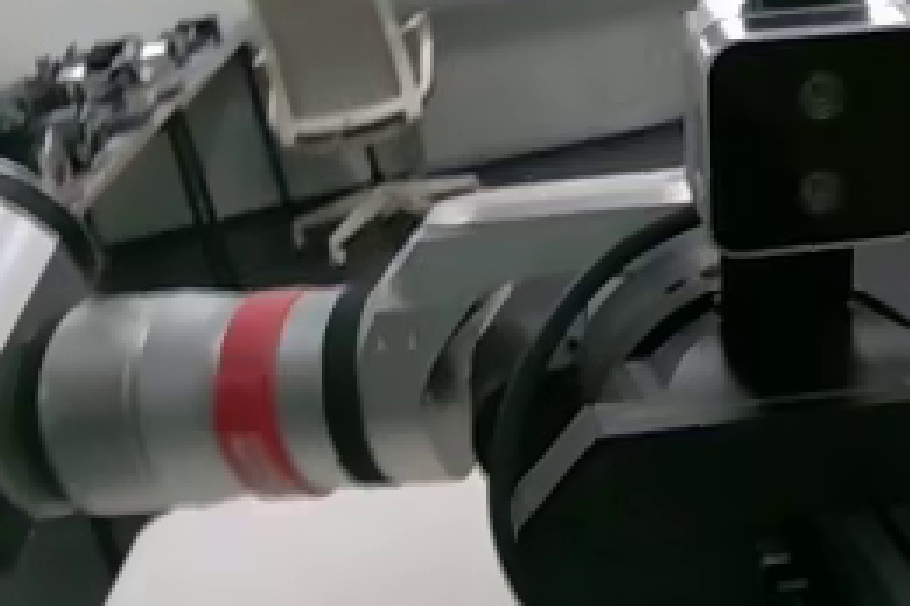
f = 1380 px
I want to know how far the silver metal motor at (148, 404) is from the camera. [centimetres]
Estimated at 43.1 centimetres.

